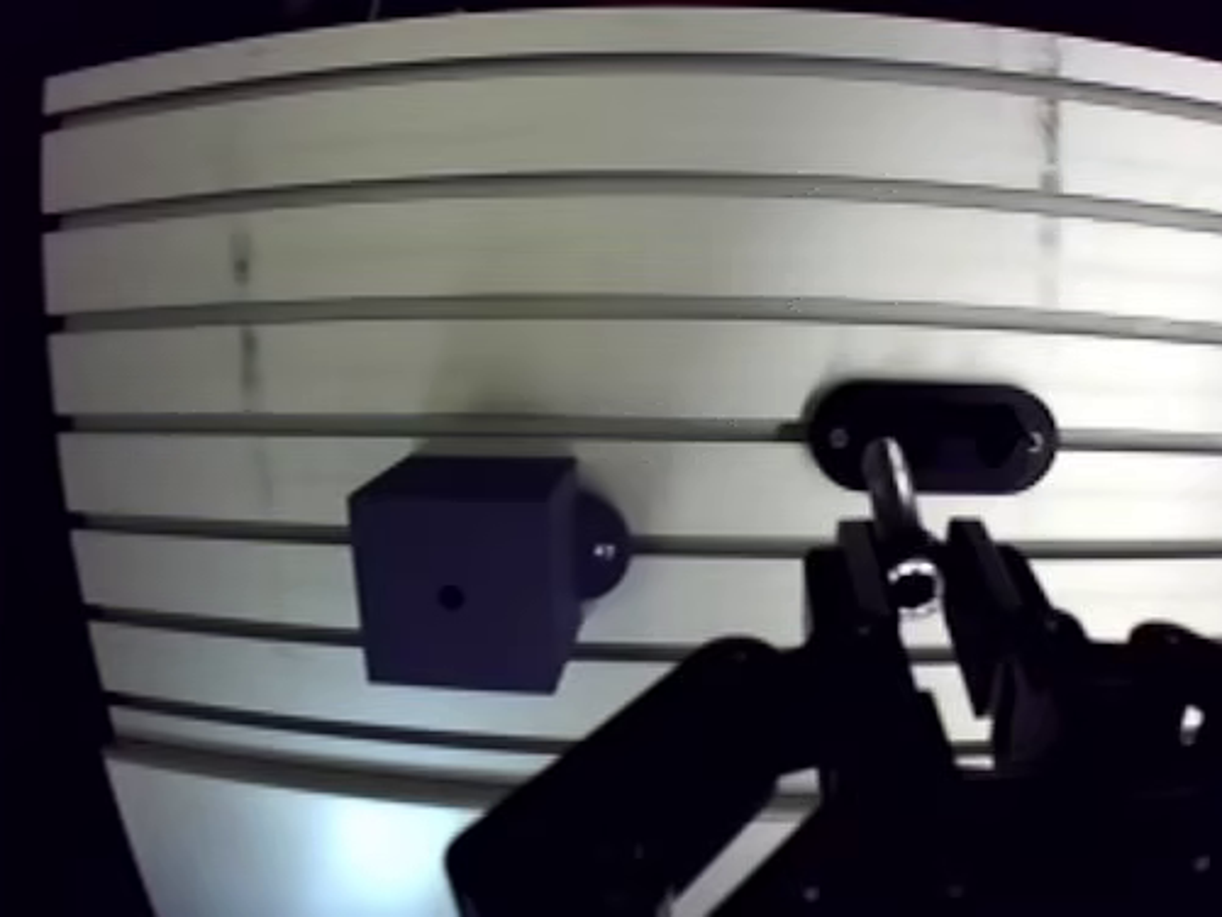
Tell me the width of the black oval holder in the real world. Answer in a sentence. Width-wise, the black oval holder comes in at 4.4 centimeters.
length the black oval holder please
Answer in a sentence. The actual length of the black oval holder is close to 10.7 centimeters.
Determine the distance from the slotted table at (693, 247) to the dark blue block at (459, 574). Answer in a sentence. Measured in 3D, the distance from the slotted table to the dark blue block is 15.6 centimeters.
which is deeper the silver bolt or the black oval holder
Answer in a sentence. As for the silver bolt and the black oval holder, the farther away is the black oval holder.
